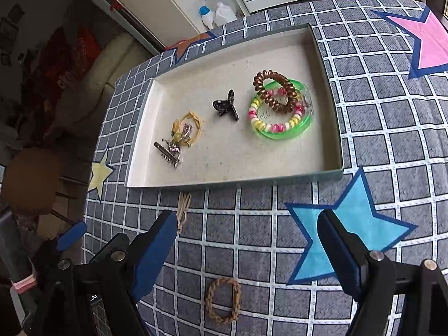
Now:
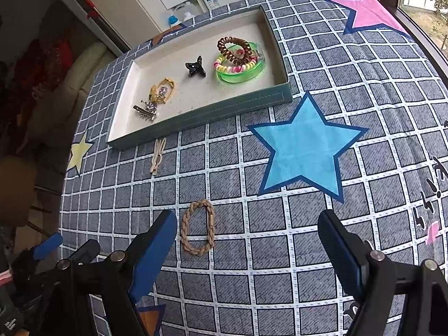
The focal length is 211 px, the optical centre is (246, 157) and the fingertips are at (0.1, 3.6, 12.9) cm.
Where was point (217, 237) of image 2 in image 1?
[241, 312]
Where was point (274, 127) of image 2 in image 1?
[316, 211]
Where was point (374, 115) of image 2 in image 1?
[428, 208]
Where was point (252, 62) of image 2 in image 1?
[297, 116]
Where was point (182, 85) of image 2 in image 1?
[210, 125]
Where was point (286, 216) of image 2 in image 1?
[311, 308]
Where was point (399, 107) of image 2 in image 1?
out of view
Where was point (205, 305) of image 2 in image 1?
out of view
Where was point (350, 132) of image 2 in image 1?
[397, 228]
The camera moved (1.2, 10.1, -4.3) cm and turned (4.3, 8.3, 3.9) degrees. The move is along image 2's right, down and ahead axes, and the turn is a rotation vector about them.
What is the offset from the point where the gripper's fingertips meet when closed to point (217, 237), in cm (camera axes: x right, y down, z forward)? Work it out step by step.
In image 1: (241, 312)
Lens distortion: too large to triangulate
Depth by eye ~ 21.6 cm
Right of the camera ~ -3.2 cm
Down from the camera ~ 8.7 cm
Offset = (right, down, depth) - fingertips = (-3.2, 8.7, 21.6) - (0.1, 3.6, 12.9) = (-3.3, 5.1, 8.7) cm
Would the fingertips close on that exact spot? no
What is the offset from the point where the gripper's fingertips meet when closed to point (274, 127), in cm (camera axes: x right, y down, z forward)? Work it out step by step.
In image 1: (316, 211)
Lens distortion: small
With the camera's turn undone = (316, 211) rotated by (-4.3, -8.3, -3.9) degrees = (288, 222)
Parallax in y = 222 - 127 = 95 px
Pixels from centre = 222 - 157 = 65 px
Depth = (focal length * move down - pixels from centre * move ahead) / parallax = (211 * 10.1 - 65 * (-4.3)) / 95 = (2131.1 - (-279.5)) / 95 = 2410.6 / 95 = 25.4 cm
Right of the camera ~ 3.5 cm
Down from the camera ~ -3.7 cm
Offset = (right, down, depth) - fingertips = (3.5, -3.7, 25.4) - (0.1, 3.6, 12.9) = (3.4, -7.3, 12.5) cm
Would the fingertips close on that exact spot? no
